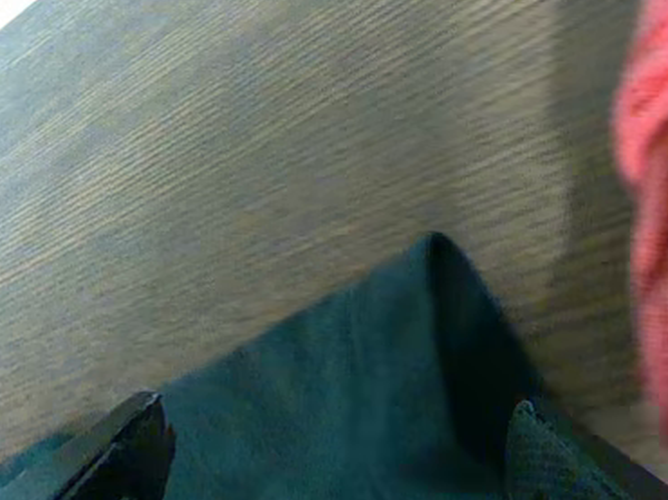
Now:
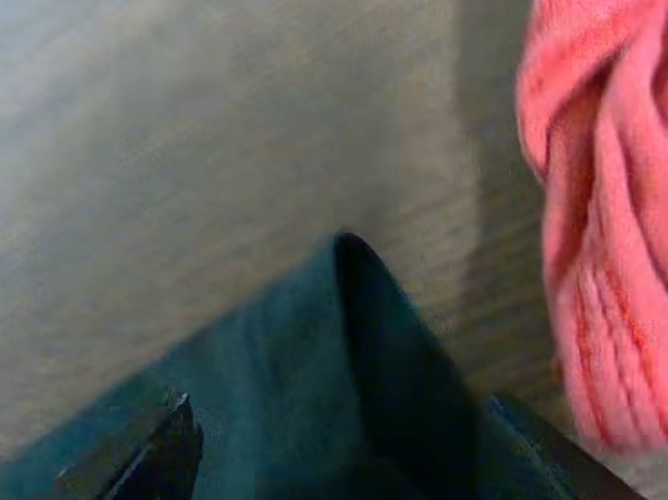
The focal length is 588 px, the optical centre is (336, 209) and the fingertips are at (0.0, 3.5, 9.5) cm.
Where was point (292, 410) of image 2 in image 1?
[381, 395]
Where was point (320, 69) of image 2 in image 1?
[416, 71]
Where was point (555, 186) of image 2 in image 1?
[648, 204]
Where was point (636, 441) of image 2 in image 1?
out of view
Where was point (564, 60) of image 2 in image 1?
[665, 83]
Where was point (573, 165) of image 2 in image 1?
[667, 184]
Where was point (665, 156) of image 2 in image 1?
out of view
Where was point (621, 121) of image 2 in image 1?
out of view
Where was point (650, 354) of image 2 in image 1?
out of view
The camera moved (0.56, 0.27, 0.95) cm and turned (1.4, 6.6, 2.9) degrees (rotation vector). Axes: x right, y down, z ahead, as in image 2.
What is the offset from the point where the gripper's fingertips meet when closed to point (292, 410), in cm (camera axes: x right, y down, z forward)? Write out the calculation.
In image 1: (381, 395)
Lens distortion: small
Corrected for the turn = (381, 395) rotated by (-1.4, -6.6, -2.9) degrees = (323, 410)
Disparity in x = 323 - 292 = 31 px
Pixels from centre = 323 - 336 = -13 px
Depth = (focal length · move right - pixels from centre · move ahead) / disparity = (588 · 0.56 - (-13) · 0.95) / 31 = (329.28 - (-12.35)) / 31 = 341.63 / 31 = 11.0 cm
Right of the camera = (x - centre x) · depth / focal length = (292 - 336) · 11.0 / 588 = -0.8 cm
Down from the camera = (y - centre y) · depth / focal length = (410 - 209) · 11.0 / 588 = 3.8 cm
From the fingertips = (right, down, depth) - fingertips = (-0.8, 3.8, 11.0) - (0.0, 3.5, 9.5) = (-0.8, 0.3, 1.5) cm
Is that point where the fingertips would close? maybe
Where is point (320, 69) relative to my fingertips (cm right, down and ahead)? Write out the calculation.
In image 1: (416, 71)
Lens distortion: small
Corrected for the turn = (416, 71) rotated by (-1.4, -6.6, -2.9) degrees = (341, 85)
Disparity in x = 341 - 320 = 21 px
Pixels from centre = 341 - 336 = 5 px
Depth = (focal length · move right - pixels from centre · move ahead) / disparity = (588 · 0.56 - 5 · 0.95) / 21 = (329.28 - 4.75) / 21 = 324.53 / 21 = 15.5 cm
Right of the camera = (x - centre x) · depth / focal length = (320 - 336) · 15.5 / 588 = -0.4 cm
Down from the camera = (y - centre y) · depth / focal length = (69 - 209) · 15.5 / 588 = -3.7 cm
From the fingertips = (right, down, depth) - fingertips = (-0.4, -3.7, 15.5) - (0.0, 3.5, 9.5) = (-0.4, -7.2, 6.0) cm
Is that point where the fingertips would close? no
